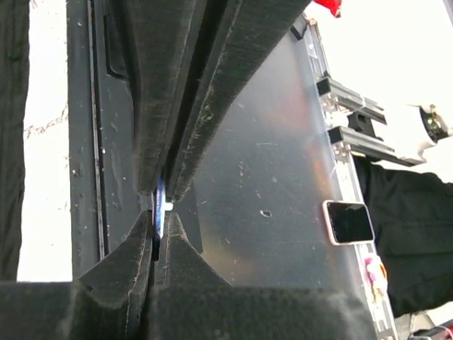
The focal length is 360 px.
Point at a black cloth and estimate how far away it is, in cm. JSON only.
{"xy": [418, 212], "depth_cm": 87.4}
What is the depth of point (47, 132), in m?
0.353
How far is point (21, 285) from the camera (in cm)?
3.4
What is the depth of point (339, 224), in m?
0.629
